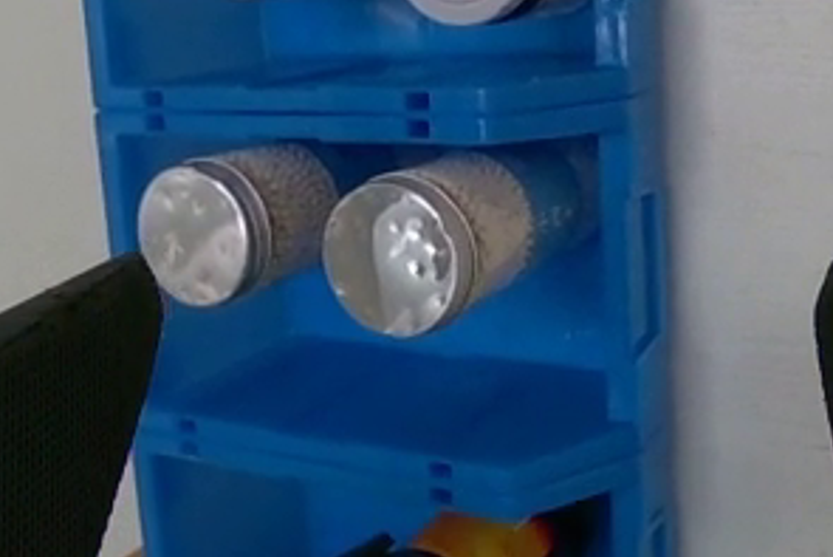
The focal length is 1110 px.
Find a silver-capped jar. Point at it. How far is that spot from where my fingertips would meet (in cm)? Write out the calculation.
Where the fingertips would meet: pixel (484, 278), depth ~ 14.9 cm
Silver-capped jar: pixel (427, 238), depth ~ 38.4 cm
Ahead = object depth - fingertip depth = 38.4 - 14.9 = 23.5 cm
Right of the fingertips ~ -3.0 cm
Down from the fingertips ~ 1.2 cm
Distance = sqrt(ahead**2 + right**2 + down**2) = sqrt(23.5**2 + (-3.0)**2 + 1.2**2) = 23.7 cm
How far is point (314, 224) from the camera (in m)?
0.453
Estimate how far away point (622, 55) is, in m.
0.446
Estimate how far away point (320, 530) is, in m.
0.618
